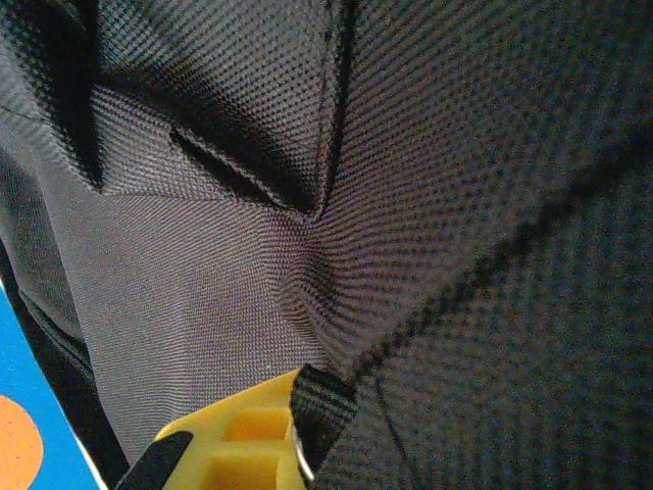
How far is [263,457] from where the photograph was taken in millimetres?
59

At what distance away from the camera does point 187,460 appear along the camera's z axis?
57 millimetres

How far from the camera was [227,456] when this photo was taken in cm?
5.9

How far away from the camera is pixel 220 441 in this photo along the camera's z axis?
6.2cm

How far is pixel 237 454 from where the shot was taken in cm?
5.9

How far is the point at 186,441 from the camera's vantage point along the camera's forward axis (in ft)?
0.201

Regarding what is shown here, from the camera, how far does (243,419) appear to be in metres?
0.070

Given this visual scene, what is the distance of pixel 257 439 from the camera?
0.211 feet
